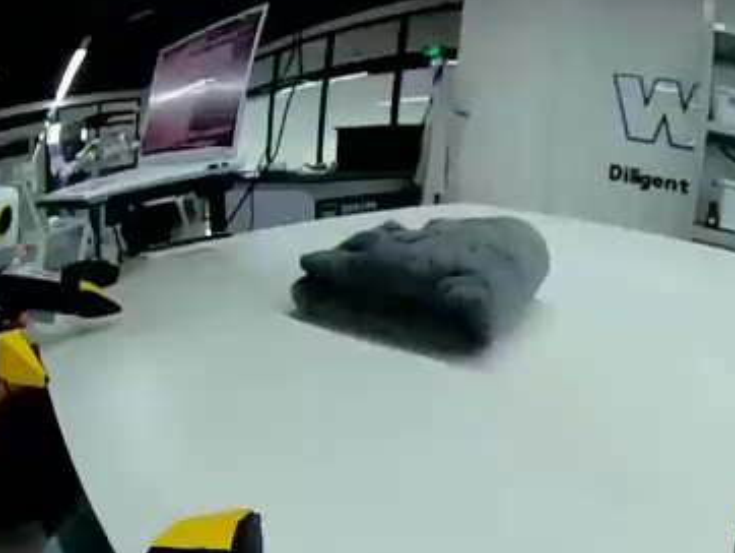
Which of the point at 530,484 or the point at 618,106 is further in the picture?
the point at 618,106

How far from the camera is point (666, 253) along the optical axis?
2.310ft

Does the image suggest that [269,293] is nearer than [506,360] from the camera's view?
No

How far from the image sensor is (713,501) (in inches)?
4.86

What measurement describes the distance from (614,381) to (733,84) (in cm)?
274.4

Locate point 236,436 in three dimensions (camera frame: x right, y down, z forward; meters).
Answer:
(-0.071, 0.077, 0.203)

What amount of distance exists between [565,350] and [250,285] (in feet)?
1.071

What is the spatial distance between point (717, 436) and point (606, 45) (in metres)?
2.913

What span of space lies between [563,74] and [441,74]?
31.82 inches

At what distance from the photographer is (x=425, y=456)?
7.25 inches

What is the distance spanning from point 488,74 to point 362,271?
9.512ft

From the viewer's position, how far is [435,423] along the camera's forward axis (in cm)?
21.0

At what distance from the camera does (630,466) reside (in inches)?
6.23

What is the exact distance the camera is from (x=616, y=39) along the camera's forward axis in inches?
85.24

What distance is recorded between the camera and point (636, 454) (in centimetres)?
16.7

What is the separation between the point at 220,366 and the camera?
0.278 meters

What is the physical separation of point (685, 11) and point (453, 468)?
3.088 meters

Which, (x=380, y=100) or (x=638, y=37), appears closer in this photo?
(x=638, y=37)

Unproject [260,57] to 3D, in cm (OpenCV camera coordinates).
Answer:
(-164.7, -299.4, 533.9)

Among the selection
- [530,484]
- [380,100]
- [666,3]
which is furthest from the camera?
[380,100]

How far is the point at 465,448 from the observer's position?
0.188 m

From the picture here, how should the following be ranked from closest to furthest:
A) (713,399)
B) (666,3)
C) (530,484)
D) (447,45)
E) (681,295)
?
(530,484) < (713,399) < (681,295) < (666,3) < (447,45)

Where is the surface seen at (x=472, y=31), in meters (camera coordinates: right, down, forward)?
(0.632, -1.808, 2.728)
